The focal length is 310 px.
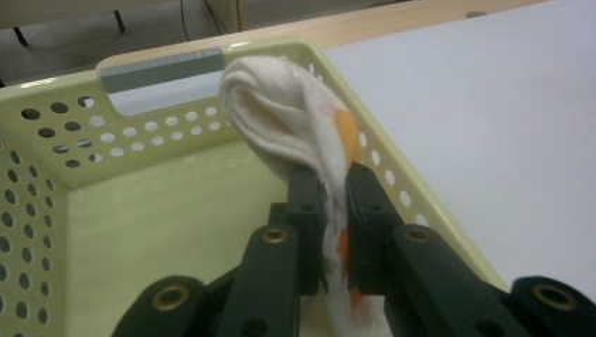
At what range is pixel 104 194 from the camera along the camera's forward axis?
0.758ft

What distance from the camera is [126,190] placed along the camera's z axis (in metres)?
0.235

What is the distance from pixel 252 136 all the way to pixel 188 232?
13.5 centimetres

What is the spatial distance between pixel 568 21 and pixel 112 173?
62.0cm

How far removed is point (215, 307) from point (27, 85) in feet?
0.652

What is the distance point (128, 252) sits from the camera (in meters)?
0.208

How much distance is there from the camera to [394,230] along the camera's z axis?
0.072 m

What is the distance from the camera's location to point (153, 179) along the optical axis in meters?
0.242

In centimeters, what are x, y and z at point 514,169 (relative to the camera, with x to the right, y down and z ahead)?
(19.6, 0.1, 27.5)

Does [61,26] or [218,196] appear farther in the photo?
[61,26]

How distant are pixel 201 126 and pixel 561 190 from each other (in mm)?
311

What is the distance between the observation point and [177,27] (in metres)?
1.494

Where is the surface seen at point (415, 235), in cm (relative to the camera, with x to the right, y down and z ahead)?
(2.7, 1.6, 7.1)

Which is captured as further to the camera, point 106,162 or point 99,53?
point 99,53

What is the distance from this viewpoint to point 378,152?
17.7cm

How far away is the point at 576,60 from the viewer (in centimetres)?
38.8

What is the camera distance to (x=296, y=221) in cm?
7.8

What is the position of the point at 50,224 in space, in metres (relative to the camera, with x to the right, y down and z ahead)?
(-0.160, 0.036, 0.197)

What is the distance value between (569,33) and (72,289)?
0.631 m

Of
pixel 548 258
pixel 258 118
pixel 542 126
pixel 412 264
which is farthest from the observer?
pixel 542 126

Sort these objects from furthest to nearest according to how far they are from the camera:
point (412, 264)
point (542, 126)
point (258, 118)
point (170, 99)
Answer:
point (542, 126) > point (170, 99) > point (258, 118) > point (412, 264)

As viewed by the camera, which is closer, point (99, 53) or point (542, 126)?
point (542, 126)

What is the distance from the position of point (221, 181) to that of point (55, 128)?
0.113 m
